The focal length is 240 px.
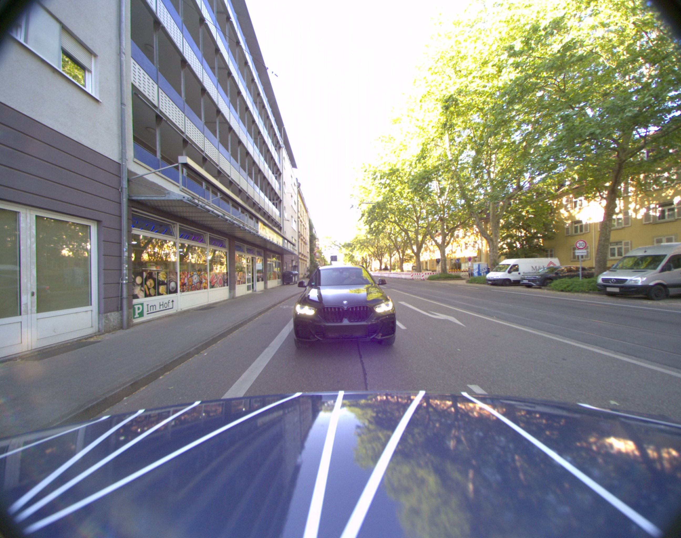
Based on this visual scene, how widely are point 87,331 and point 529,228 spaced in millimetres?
38137

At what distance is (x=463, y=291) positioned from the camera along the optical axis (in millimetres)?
16032

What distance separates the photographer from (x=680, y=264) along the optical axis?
35.6 feet

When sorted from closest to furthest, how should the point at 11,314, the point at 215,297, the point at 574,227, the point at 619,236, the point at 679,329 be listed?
1. the point at 11,314
2. the point at 679,329
3. the point at 215,297
4. the point at 619,236
5. the point at 574,227

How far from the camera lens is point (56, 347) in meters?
4.41

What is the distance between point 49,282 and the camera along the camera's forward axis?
14.3 feet

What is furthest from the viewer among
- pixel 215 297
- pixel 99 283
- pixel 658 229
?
pixel 658 229

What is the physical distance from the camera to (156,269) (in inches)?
620

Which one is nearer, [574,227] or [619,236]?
[619,236]

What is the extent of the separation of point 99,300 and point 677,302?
21.1m

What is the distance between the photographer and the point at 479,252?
146ft

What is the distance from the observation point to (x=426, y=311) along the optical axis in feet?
30.0

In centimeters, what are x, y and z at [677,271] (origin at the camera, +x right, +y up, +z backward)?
(1512, -1, -1077)

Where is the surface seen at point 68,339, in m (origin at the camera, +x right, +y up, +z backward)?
(-5.28, -1.31, -4.62)

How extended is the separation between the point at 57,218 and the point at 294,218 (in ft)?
97.1

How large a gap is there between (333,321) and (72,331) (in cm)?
516

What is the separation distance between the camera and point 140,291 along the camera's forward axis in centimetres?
637

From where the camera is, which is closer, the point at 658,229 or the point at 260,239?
the point at 260,239

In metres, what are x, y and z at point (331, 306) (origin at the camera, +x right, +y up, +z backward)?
(-0.19, -0.62, -4.29)

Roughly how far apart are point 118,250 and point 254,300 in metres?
7.14

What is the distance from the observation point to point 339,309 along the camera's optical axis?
4144 mm

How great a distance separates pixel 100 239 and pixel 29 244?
1145mm

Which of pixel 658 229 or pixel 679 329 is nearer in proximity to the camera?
pixel 679 329
